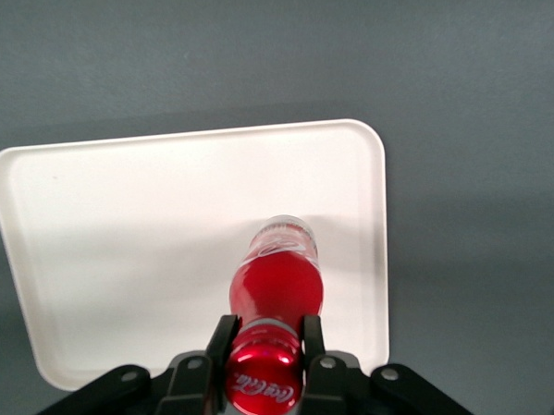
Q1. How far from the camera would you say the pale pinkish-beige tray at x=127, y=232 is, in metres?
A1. 0.366 metres.

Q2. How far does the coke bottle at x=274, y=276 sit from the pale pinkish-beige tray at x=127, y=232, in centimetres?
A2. Roughly 24.0 centimetres in a straight line.

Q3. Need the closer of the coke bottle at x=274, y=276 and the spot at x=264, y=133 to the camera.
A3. Should be the coke bottle at x=274, y=276.

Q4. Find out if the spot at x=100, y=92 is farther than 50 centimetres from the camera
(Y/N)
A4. N

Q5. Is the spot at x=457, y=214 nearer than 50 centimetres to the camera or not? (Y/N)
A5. Y

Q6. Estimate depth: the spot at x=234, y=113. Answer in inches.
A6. The depth is 13.2 inches.

